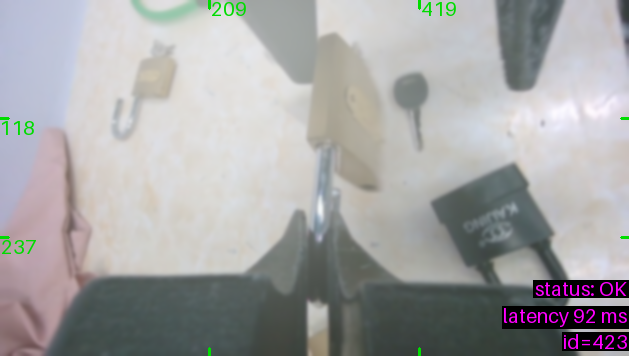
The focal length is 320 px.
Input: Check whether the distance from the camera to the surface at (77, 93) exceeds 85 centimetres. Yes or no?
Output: no
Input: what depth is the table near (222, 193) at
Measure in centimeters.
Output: 33
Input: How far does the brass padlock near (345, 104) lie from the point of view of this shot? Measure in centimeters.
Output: 13
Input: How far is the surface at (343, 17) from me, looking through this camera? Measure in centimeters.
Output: 30
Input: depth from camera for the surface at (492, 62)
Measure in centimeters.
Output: 23
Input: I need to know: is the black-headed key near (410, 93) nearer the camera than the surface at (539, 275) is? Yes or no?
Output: no
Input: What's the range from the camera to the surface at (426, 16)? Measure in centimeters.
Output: 26
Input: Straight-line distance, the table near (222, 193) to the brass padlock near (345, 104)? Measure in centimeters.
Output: 23
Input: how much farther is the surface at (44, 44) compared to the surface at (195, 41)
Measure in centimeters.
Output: 14
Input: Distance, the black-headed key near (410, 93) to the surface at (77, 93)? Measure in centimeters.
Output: 56
